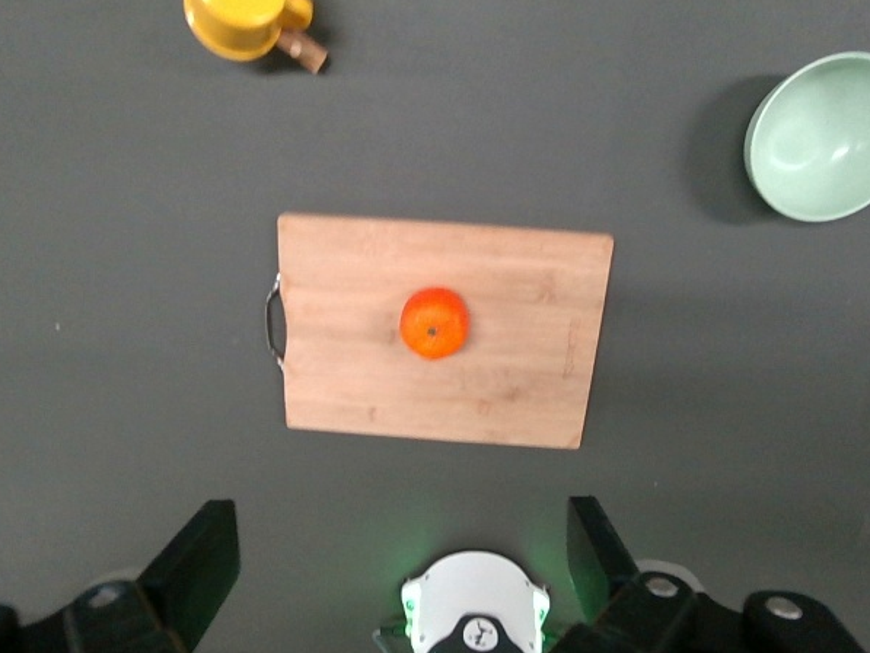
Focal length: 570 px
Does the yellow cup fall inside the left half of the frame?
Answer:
yes
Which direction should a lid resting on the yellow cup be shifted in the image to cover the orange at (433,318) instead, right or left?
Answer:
right
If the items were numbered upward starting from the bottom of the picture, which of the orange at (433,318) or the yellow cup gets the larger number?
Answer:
the yellow cup
